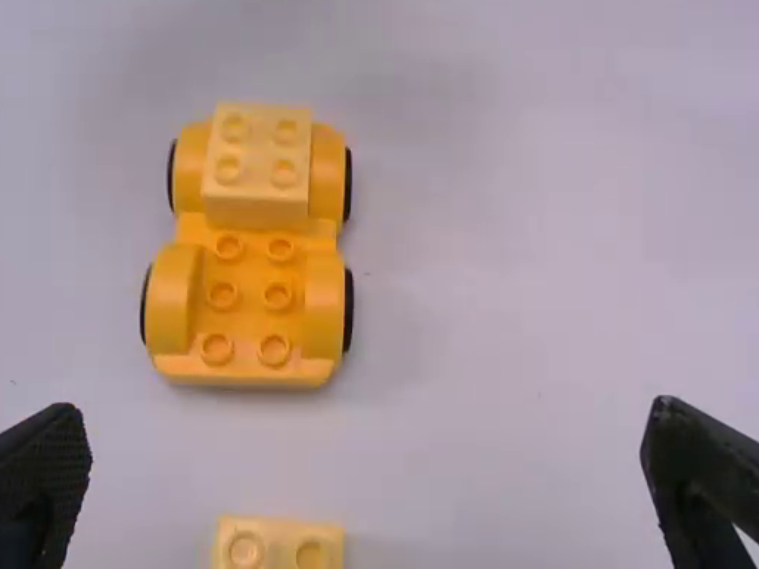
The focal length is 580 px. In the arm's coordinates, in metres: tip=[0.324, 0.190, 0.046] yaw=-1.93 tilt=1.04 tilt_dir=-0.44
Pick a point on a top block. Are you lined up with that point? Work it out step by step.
Top block: pixel (258, 164)
Spot straight below the gripper: (330, 504)
Error right in the picture ≈ -0.026 m
Error up in the picture ≈ 0.086 m
Picture right, in the arm's axes = (cos(yaw), sin(yaw)) = (cos(-1.93), sin(-1.93)) = (-0.352, -0.936)
Picture up, in the arm's axes = (-sin(yaw), cos(yaw)) = (0.936, -0.352)
Move = error right × picture right + error up × picture up = -0.026 × (-0.352, -0.936) + 0.086 × (0.936, -0.352) = (0.090, -0.006) m
Target = tip + move = (0.324, 0.190) + (0.090, -0.006) = (0.414, 0.184) m
Length of the move = √(0.090² + (-0.006)²) = 0.090 m
Lined up (within 0.02 m)? 0.090 ≥ 0.02, so no
